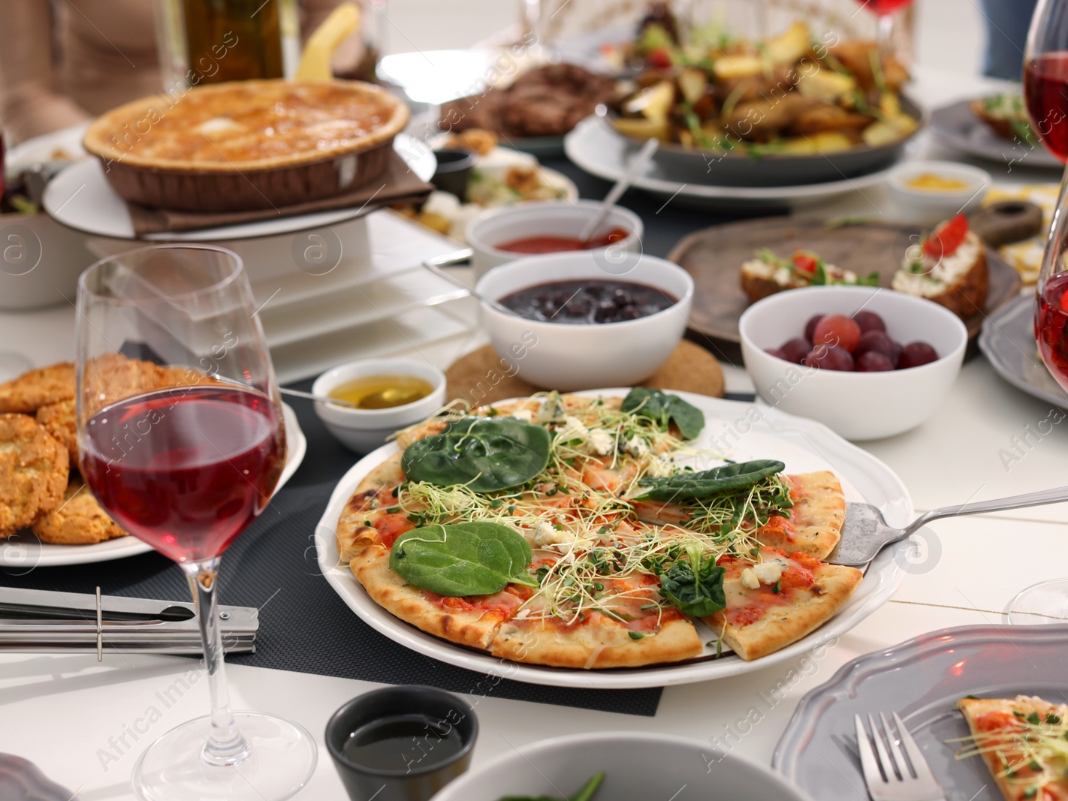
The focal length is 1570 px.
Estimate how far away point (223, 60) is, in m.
1.400
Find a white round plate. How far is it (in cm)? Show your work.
Position in the image: (719, 438)
Endpoints: (354, 610), (907, 500)
Span in pixels = √((907 - 354)² + (610 - 500)²) = 564 px
Physical span ≈ 31.0 cm
Distance from the camera = focal length × physical span / span in pixels = 1570 × 31.0 / 564 = 86.3 cm
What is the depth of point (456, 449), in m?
0.885
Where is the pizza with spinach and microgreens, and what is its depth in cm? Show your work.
Position in the image: (592, 536)
Endpoints: (340, 518), (859, 572)
Span in pixels = √((859 - 340)² + (572 - 518)²) = 522 px
Physical span ≈ 27.1 cm
Distance from the camera = focal length × physical span / span in pixels = 1570 × 27.1 / 522 = 81.5 cm
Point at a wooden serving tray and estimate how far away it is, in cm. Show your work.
Position in the image: (805, 234)
Endpoints: (668, 258), (1002, 258)
Span in pixels = 1002 - 668 = 334 px
Physical span ≈ 25.8 cm
Distance from the camera = focal length × physical span / span in pixels = 1570 × 25.8 / 334 = 121.3 cm
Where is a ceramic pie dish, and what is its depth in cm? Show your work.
Position in the image: (248, 143)
Endpoints: (92, 152), (404, 126)
Span in pixels = √((404 - 92)² + (152 - 126)²) = 313 px
Physical span ≈ 22.4 cm
Distance from the camera = focal length × physical span / span in pixels = 1570 × 22.4 / 313 = 112.4 cm
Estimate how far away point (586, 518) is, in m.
0.850
